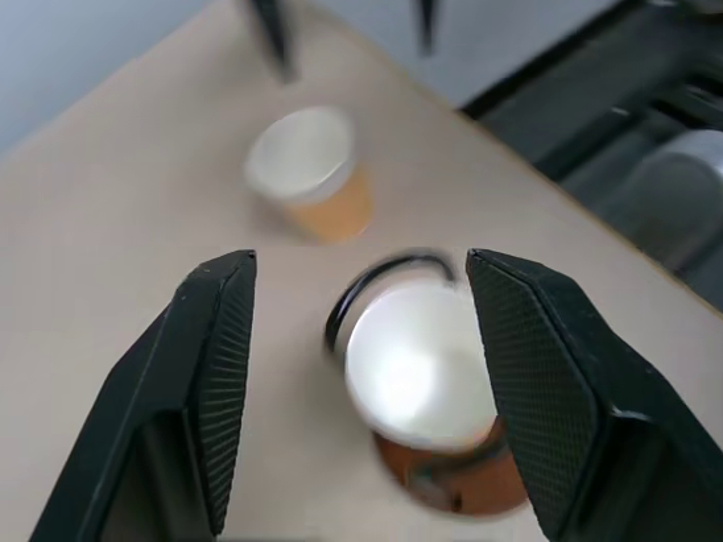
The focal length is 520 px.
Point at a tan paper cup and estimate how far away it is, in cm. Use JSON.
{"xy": [302, 165], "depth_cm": 33.3}
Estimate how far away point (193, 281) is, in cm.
7.9
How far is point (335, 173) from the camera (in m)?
0.332
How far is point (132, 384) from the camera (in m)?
0.064
